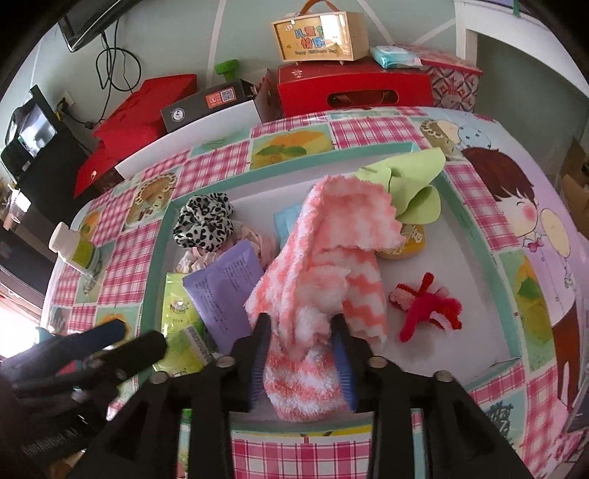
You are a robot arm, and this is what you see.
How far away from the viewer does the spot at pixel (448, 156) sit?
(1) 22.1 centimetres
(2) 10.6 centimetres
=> 1
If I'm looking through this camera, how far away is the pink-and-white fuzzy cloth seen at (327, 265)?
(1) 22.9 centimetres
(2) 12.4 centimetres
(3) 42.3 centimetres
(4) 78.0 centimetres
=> 2
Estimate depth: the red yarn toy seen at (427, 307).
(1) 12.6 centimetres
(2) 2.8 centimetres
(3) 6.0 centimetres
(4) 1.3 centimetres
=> 1
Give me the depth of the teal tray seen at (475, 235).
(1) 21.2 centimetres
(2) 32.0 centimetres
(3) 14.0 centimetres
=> 3
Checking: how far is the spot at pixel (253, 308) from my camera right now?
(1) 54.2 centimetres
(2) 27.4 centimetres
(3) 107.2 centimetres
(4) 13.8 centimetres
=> 4
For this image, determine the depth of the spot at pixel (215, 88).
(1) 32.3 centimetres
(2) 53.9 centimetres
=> 1
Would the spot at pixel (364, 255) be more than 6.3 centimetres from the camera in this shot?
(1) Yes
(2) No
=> 1
